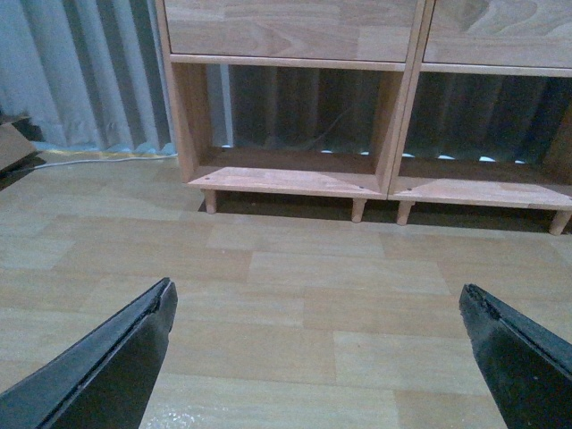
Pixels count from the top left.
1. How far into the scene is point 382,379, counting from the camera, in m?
0.643 m
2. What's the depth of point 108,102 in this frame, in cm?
134.1 cm
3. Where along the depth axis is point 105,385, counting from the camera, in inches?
2.7 in
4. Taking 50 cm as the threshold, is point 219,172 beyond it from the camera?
yes
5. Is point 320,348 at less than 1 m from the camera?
yes
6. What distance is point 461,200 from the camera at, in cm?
102.2 cm
